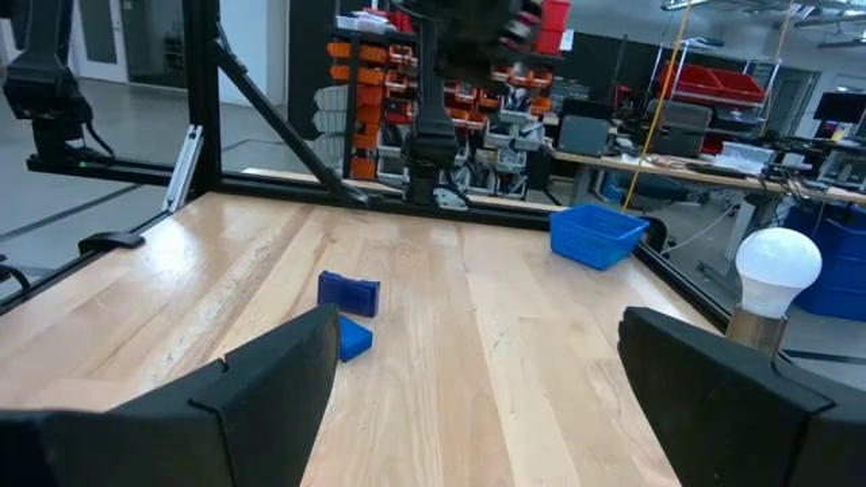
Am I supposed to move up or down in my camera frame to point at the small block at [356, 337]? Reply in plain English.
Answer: From the wrist cam's viewpoint, getting the tool on the small block at [356, 337] means going down.
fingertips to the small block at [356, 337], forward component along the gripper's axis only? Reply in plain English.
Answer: For the fingertips to be even with the small block at [356, 337], the arm must advance 23.6 cm.
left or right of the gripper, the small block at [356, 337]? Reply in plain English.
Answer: With the gripper as reference, the small block at [356, 337] sits to the left.
